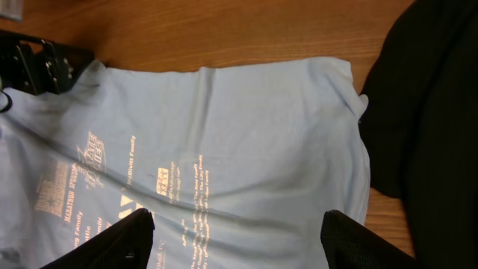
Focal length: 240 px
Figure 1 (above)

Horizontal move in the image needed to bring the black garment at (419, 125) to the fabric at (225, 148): left.
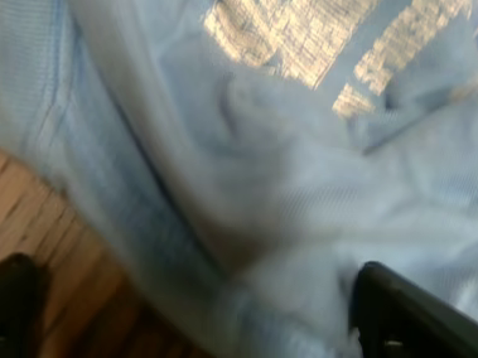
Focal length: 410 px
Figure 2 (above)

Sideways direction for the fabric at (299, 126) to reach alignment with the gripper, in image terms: left.
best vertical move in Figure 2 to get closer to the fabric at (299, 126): up
